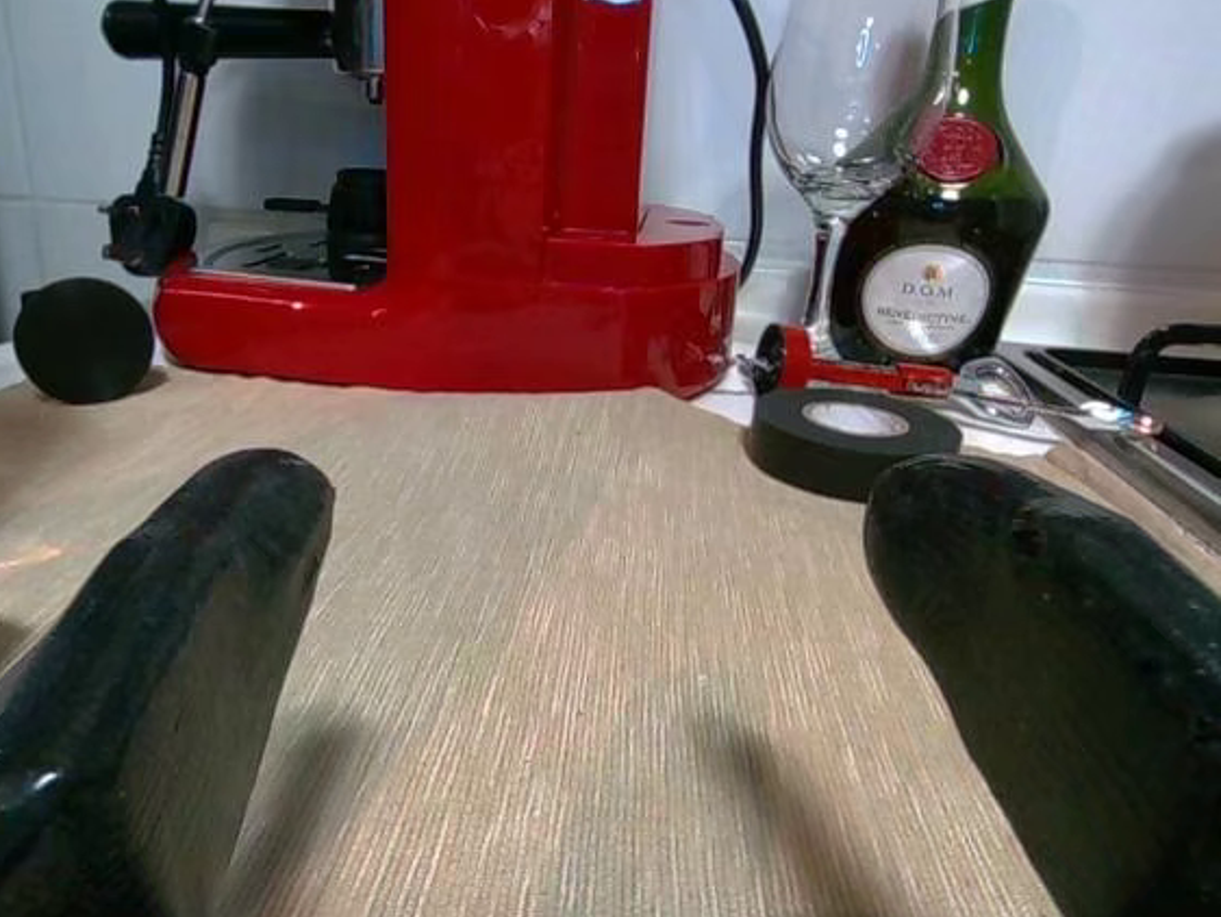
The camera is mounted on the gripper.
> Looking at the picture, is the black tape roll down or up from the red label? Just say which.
Down.
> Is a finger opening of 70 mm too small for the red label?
No.
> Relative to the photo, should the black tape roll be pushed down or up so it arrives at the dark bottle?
Up.
